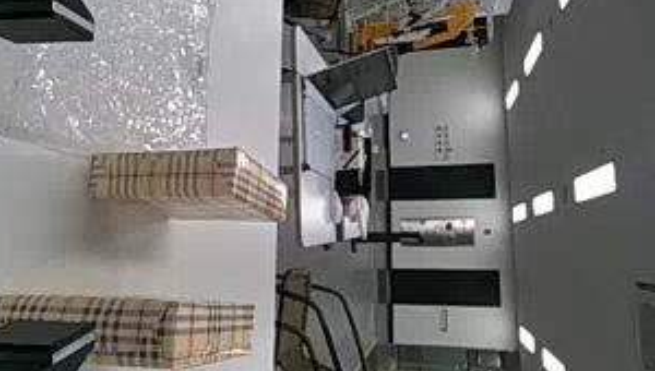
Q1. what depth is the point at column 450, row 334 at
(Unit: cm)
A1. 930.6cm from the camera.

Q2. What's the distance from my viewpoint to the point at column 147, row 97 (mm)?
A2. Somewhere near 362mm.

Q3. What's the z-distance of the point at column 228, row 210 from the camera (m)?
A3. 0.330m.

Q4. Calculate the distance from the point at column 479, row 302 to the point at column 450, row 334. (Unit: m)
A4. They're about 0.848m apart.

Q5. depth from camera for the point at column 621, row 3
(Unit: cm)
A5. Around 429.0cm.

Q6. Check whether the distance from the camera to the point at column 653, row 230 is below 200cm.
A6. Nope.

